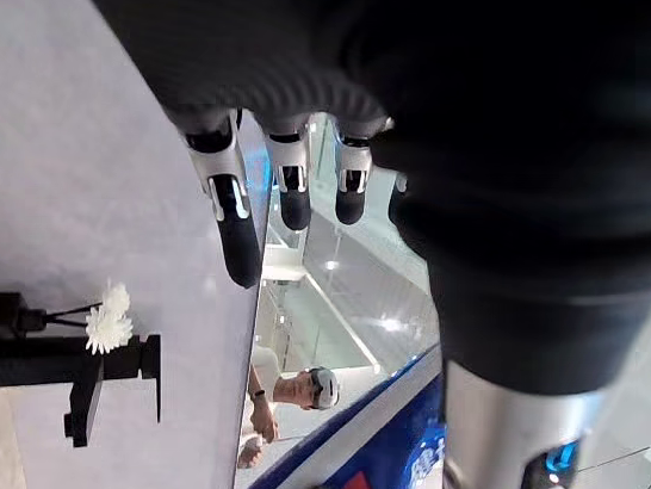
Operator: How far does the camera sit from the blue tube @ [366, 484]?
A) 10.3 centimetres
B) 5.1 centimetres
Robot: A
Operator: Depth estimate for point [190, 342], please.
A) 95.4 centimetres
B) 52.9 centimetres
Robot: B
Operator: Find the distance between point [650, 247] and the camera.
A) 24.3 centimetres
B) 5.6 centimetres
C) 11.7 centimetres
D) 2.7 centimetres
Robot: B
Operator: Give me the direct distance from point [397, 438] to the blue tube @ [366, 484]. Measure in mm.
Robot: 18 millimetres
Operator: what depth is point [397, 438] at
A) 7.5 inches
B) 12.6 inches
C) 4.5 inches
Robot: C
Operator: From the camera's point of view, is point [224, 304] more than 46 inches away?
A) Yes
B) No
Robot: B
